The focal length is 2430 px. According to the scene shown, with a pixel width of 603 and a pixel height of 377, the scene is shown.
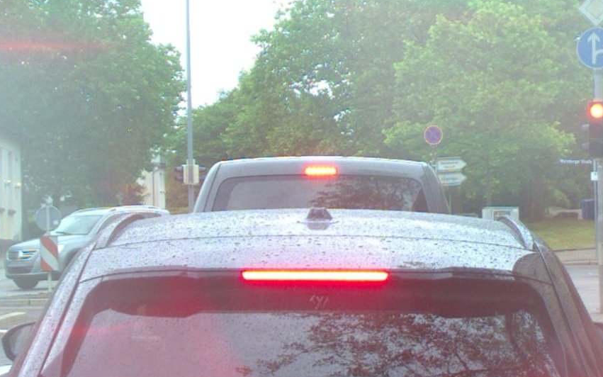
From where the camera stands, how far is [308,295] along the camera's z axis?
5638 millimetres

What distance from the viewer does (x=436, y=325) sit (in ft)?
17.5

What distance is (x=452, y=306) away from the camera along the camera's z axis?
5334 mm

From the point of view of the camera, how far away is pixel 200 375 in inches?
211

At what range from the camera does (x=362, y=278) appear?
209 inches

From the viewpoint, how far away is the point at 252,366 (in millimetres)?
5332

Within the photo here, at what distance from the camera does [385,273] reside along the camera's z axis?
5299mm

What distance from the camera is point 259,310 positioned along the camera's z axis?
5352 mm
